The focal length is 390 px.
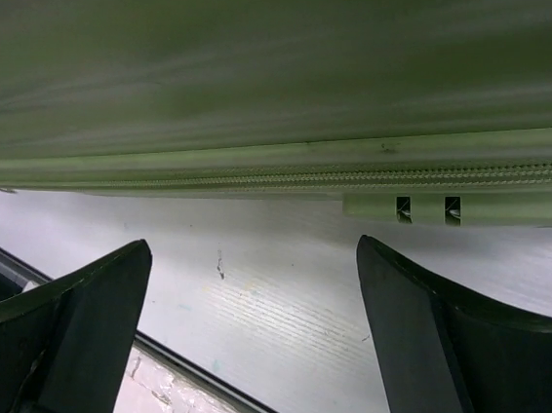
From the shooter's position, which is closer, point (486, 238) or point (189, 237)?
point (486, 238)

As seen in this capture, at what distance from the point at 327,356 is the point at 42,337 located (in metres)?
0.195

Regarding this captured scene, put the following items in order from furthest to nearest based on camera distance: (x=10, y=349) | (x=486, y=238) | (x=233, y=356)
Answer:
(x=233, y=356) > (x=486, y=238) > (x=10, y=349)

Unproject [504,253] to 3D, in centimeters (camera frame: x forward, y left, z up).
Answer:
(21.1, -12.4, -2.6)

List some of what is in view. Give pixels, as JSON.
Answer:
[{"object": "zipper", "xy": [342, 175]}]

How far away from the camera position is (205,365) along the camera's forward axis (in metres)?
0.278

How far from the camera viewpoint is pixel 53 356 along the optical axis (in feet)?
0.270

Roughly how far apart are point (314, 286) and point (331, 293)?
1.2 cm

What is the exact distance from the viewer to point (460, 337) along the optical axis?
0.241ft

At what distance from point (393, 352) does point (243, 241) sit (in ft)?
0.590

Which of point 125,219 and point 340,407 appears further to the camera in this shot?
point 125,219

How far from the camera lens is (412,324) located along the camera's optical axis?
98 mm

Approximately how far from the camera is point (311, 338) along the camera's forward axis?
24.9 centimetres

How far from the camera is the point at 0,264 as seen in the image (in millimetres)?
393

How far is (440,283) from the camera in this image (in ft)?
0.325

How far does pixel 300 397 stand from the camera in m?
0.246

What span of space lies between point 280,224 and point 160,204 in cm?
11.2

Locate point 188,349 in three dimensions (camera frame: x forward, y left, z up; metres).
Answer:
(0.286, 0.065, -0.106)
